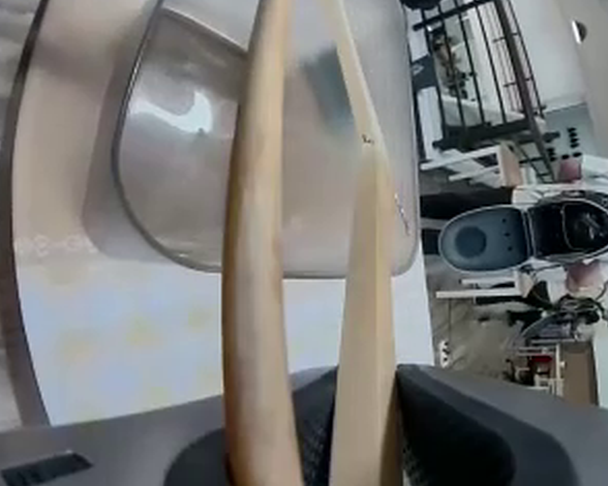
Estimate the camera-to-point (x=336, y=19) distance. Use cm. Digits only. 15.5
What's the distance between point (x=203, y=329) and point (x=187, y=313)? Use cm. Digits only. 3.0
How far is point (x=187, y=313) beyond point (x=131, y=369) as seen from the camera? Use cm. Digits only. 5.2
